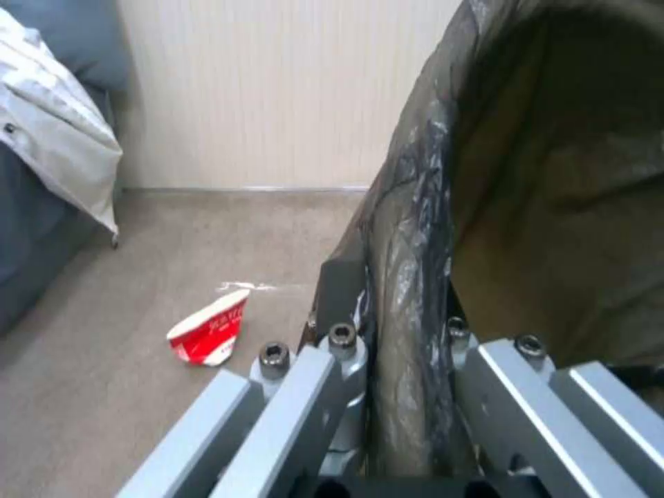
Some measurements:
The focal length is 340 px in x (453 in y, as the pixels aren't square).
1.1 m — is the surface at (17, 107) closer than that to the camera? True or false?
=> True.
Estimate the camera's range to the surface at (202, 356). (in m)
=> It's roughly 0.603 m from the lens.
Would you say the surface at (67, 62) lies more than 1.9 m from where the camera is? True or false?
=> False.
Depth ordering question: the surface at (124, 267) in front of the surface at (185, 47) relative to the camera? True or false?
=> True.
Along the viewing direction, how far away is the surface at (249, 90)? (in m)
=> The camera is 1.009 m from the surface at (249, 90).
